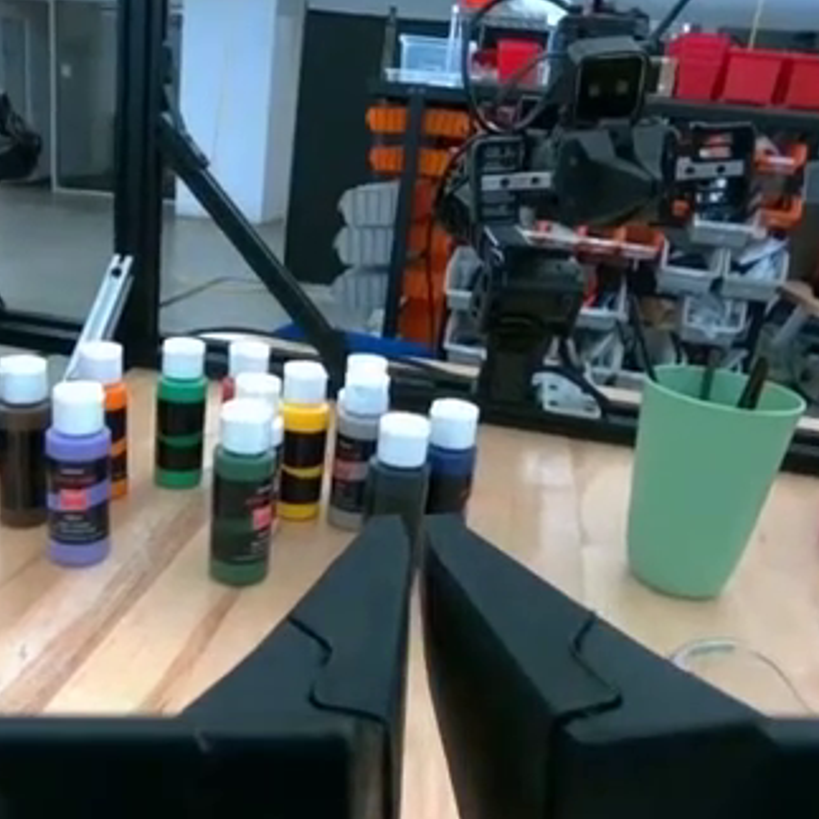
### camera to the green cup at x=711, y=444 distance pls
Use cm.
Roughly 44.1 cm

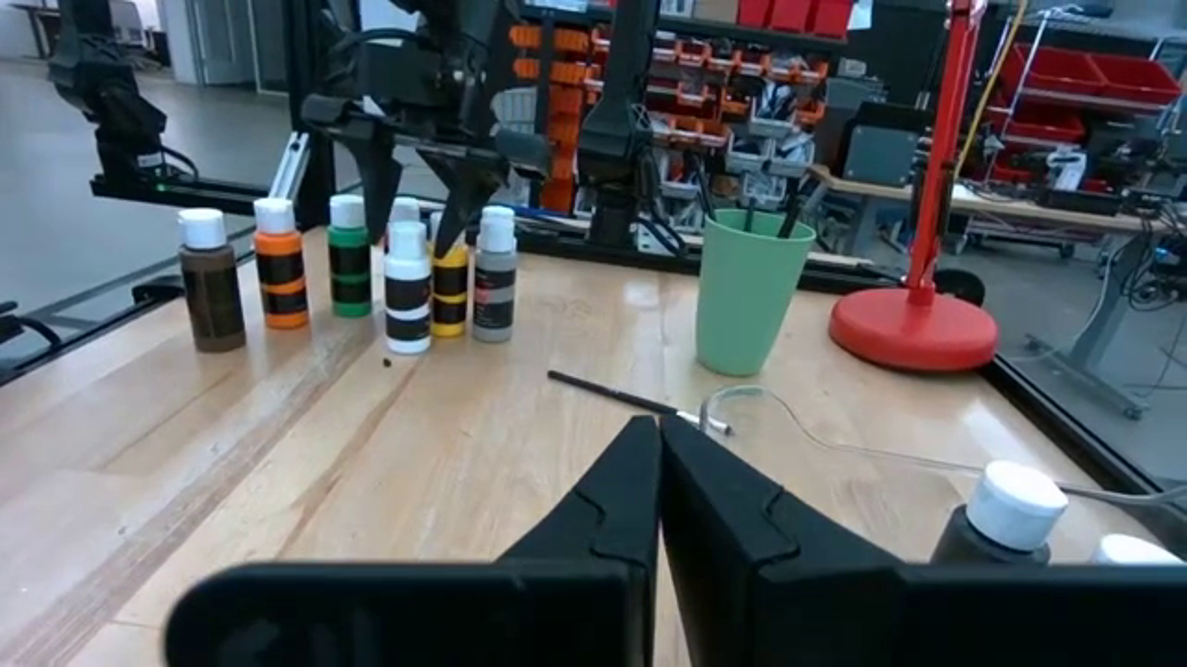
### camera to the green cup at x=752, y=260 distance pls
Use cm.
Roughly 45.0 cm

